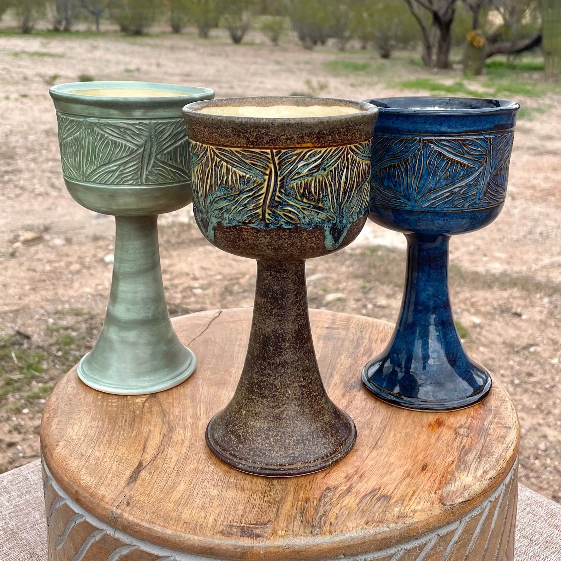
[request] In terms of distance to the camera, which is greater: the glazed rim at column 280, row 124 or the green ceramic goblet at column 135, row 192?
[reply] the green ceramic goblet
[request] How big is the brown ceramic goblet at column 281, row 226 along its longest side?
[reply] 18.8 centimeters
[request] How far does the blue ceramic goblet at column 430, row 209 lie from the point of view of this shot?
[reply] 53.5 centimeters
[request] Compute the norm of the vector from the brown ceramic goblet at column 281, row 226 to the glazed rim at column 280, row 124.
[reply] 5.0 centimeters
